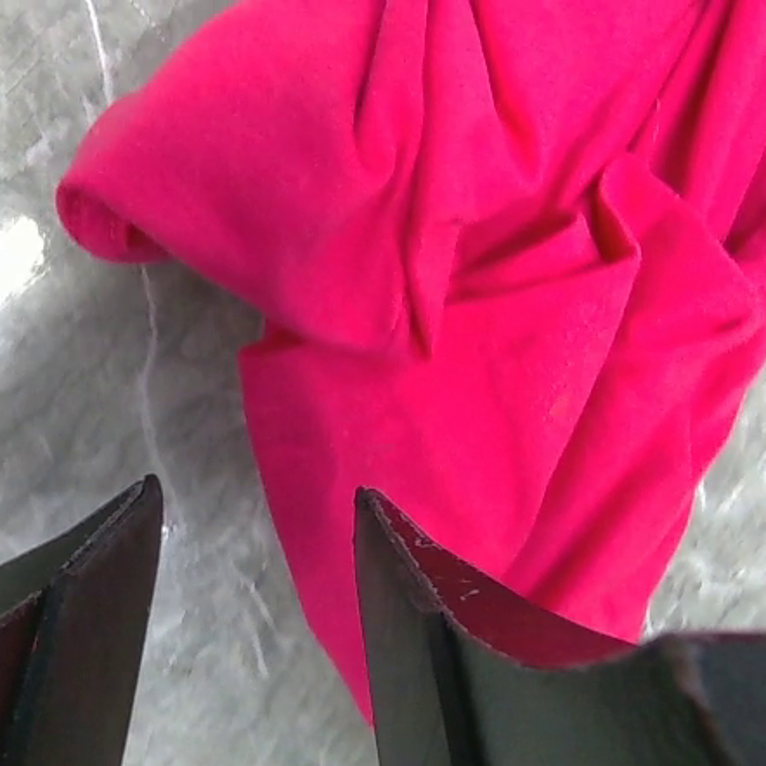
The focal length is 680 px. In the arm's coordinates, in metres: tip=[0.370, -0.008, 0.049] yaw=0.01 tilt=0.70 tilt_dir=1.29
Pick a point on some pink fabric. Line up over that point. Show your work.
Pink fabric: at (522, 229)
Where the gripper would land: (229, 454)
Error right in the image ≈ 0.075 m
Error up in the image ≈ 0.061 m
Image right, in the arm's axes = (cos(yaw), sin(yaw)) = (cos(0.01), sin(0.01)) = (1.000, 0.010)
Image up, in the arm's axes = (-sin(yaw), cos(yaw)) = (-0.010, 1.000)
Move = error right × image right + error up × image up = 0.075 × (1.000, 0.010) + 0.061 × (-0.010, 1.000) = (0.074, 0.062) m
Target = tip + move = (0.370, -0.008) + (0.074, 0.062) = (0.444, 0.054) m
Length of the move = √(0.074² + 0.062²) = 0.097 m
Lined up to begin with (within 0.02 m)? 0.097 ≥ 0.02, so no
